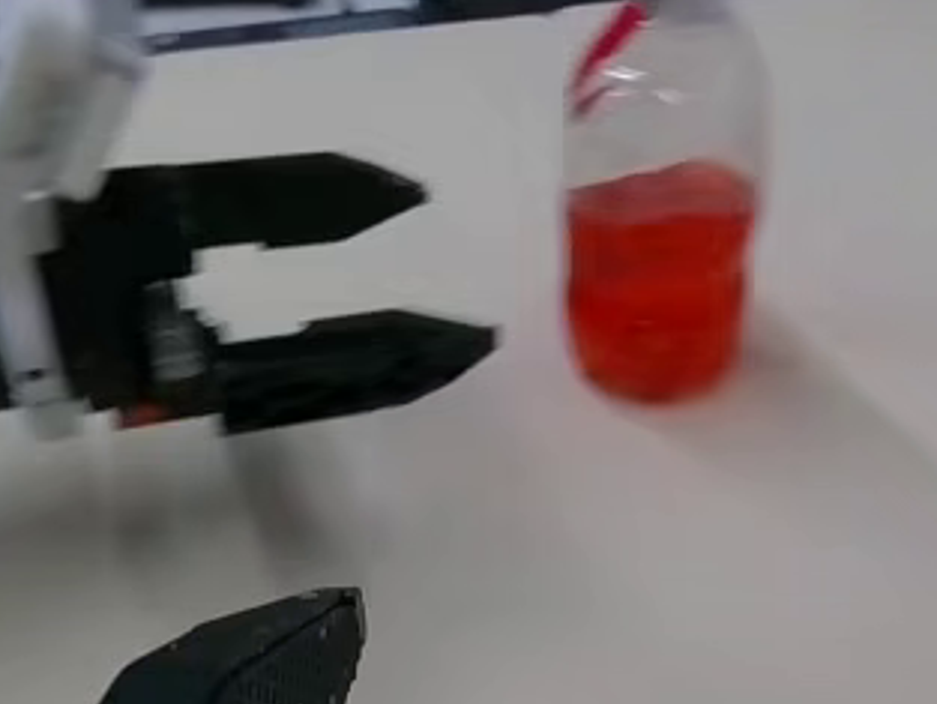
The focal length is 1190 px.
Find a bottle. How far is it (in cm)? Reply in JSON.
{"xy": [666, 154], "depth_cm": 35.8}
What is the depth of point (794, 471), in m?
0.393
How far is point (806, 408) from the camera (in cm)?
41.8
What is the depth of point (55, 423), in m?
0.305
